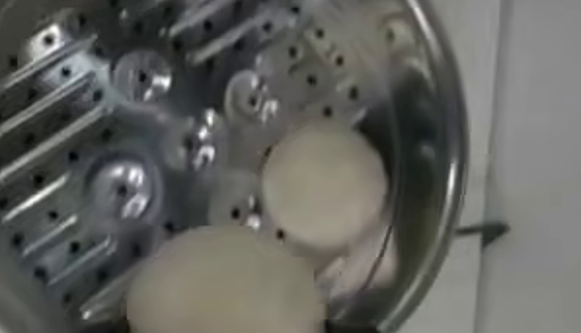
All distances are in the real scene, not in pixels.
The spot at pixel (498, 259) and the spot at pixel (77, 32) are 42.8 cm apart.
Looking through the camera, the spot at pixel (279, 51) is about 43.1 cm away.
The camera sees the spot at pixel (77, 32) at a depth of 39.3 cm.
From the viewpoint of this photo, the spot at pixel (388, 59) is 41.9 cm away.
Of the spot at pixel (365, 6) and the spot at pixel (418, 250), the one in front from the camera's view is the spot at pixel (418, 250).
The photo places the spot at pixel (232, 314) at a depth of 22.3 cm.
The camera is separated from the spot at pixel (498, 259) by 61.6 cm.
